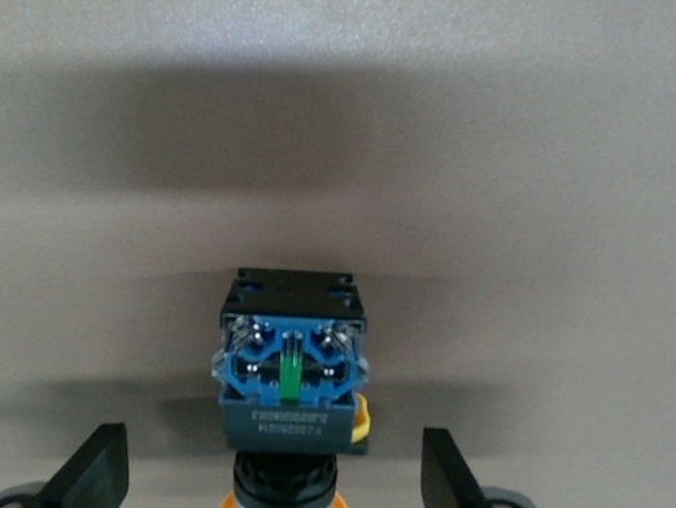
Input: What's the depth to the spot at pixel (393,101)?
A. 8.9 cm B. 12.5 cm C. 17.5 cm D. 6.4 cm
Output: B
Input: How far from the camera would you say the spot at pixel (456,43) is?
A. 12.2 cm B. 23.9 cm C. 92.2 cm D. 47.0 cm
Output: A
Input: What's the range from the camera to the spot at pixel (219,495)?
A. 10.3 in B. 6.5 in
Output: B
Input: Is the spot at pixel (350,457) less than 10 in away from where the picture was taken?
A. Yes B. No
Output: A
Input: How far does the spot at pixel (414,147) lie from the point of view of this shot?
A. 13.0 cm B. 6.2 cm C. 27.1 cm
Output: A
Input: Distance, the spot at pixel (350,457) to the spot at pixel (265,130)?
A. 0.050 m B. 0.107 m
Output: B
